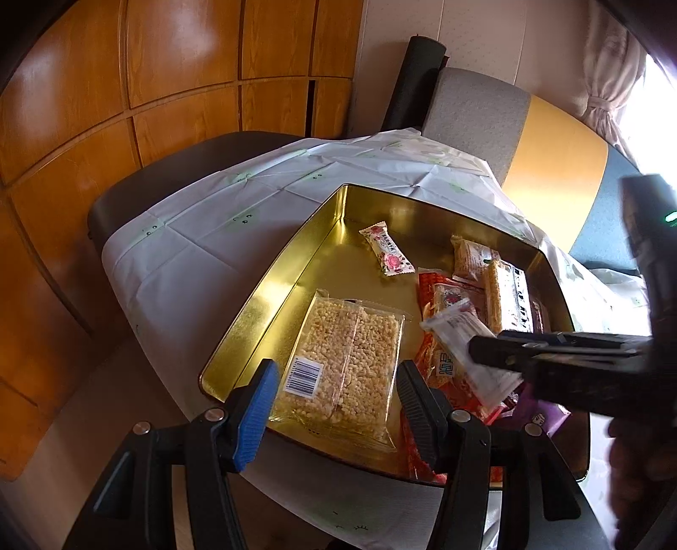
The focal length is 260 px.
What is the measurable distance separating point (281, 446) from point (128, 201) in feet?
1.68

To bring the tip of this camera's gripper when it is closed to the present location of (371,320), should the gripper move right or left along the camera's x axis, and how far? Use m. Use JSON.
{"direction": "right", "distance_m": 0.027}

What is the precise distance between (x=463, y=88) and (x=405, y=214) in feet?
2.94

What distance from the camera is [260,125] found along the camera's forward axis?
0.80 meters

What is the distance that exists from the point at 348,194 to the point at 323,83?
3.441ft

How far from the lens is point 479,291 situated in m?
0.23

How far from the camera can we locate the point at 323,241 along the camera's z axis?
0.969ft

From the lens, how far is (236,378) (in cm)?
17.4

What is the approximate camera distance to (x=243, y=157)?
1.596ft

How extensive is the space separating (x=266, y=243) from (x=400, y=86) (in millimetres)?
1087

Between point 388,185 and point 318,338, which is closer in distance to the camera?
point 318,338

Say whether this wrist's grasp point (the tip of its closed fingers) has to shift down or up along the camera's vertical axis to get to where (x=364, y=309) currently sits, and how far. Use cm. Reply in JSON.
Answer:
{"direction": "up", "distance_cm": 2.3}

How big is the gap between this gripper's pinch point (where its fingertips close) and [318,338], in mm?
57

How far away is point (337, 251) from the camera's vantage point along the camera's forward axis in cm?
28.7

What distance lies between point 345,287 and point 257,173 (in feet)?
1.02

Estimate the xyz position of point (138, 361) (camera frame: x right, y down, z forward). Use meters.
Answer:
(-0.688, 0.230, 0.687)

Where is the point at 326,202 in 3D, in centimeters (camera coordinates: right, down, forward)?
(-1.1, -9.6, 26.0)

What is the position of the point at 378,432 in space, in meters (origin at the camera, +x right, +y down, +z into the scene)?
(0.026, 0.087, 0.146)

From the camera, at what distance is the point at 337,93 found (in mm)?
1021

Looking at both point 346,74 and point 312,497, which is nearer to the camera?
point 312,497

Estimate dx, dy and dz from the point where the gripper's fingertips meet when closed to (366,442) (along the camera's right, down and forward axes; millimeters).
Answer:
(20, 60, 17)

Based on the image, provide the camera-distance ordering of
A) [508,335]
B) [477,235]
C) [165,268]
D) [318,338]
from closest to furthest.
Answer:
[508,335] < [318,338] < [165,268] < [477,235]

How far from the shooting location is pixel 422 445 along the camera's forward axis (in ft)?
0.25

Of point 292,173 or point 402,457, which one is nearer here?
point 402,457

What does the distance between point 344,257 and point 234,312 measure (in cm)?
13.0

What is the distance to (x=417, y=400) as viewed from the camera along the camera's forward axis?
90mm

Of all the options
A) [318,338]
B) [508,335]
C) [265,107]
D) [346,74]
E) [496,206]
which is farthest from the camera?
[346,74]
